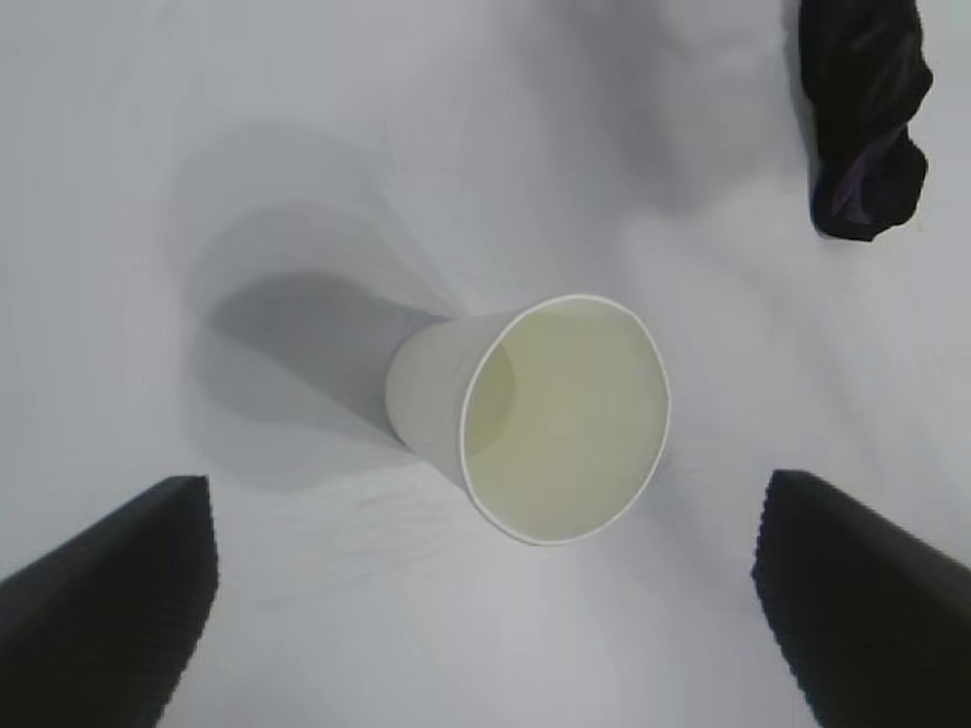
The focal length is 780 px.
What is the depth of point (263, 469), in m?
0.252
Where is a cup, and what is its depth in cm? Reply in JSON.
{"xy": [537, 405], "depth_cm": 28.4}
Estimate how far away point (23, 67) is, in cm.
21.5
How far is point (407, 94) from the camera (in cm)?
27.1
